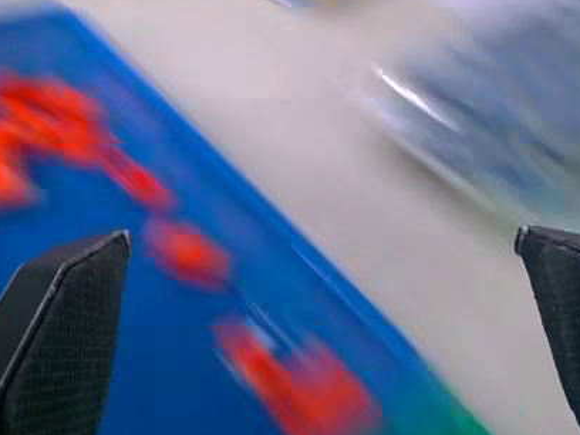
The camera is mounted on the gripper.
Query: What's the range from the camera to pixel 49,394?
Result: Roughly 6.4 cm.
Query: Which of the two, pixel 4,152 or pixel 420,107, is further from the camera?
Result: Pixel 420,107.
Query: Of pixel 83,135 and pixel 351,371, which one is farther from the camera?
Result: Pixel 83,135.
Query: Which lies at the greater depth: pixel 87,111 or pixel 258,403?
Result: Pixel 87,111.
